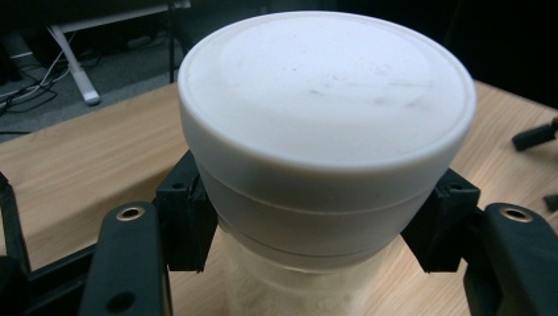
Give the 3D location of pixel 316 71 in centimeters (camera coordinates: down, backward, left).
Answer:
(-2.0, -6.7, -0.9)

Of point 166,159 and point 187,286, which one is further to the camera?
point 166,159

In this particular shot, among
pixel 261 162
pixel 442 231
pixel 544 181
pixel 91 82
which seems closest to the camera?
pixel 261 162

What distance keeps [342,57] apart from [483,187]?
32.4cm

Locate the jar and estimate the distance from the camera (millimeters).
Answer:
(325, 132), 55 millimeters

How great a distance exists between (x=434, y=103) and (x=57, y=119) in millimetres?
1676

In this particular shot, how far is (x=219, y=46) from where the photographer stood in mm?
74

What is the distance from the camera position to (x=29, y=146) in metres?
0.343

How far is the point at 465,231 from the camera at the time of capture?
0.256 ft

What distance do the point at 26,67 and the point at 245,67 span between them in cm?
221.0

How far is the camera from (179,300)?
22.3 centimetres

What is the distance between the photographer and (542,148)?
1.197ft

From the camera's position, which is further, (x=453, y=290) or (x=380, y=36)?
(x=453, y=290)

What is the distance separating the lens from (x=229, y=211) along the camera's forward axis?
6.8 cm

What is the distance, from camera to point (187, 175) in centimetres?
8.4

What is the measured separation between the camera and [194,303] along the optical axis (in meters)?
0.223

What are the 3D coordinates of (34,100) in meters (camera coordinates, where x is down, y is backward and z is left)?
(-0.293, -1.441, 1.243)

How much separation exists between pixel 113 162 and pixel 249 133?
33.2 centimetres
